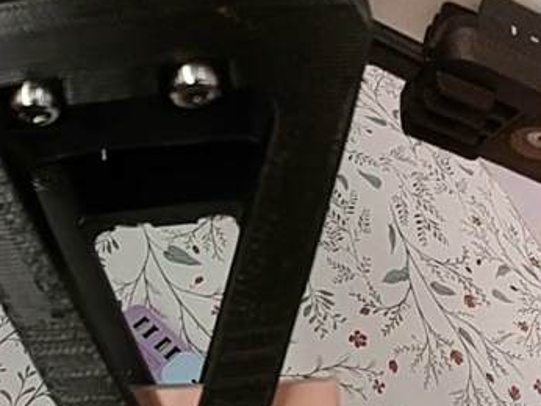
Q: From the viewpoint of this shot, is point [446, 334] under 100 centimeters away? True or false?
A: True
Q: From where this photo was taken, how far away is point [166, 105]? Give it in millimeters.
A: It's roughly 70 millimeters from the lens.
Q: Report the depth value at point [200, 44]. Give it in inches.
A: Roughly 2.5 inches from the viewpoint.
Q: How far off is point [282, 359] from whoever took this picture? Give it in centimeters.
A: Approximately 7.0 centimeters.
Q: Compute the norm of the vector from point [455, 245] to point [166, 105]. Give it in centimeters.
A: Straight line: 54.7 centimeters.
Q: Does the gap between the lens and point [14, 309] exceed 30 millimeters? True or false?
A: True
